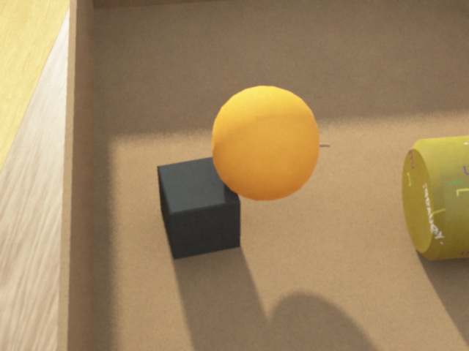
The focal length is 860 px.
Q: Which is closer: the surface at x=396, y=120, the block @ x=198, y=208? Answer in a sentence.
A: It looks like the block @ x=198, y=208 is nearer.
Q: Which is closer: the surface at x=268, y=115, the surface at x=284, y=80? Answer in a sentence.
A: It looks like the surface at x=268, y=115 is nearer.
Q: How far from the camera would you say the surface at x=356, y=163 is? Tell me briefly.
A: Maybe 71.4 cm.
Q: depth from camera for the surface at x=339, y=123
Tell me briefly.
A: Maybe 74.9 cm.
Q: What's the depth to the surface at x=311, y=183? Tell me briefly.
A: Depth: 69.7 cm.
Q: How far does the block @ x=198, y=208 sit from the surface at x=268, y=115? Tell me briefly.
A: 8.7 cm or so.
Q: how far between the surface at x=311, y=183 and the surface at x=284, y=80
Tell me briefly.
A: Just about 13.5 cm.
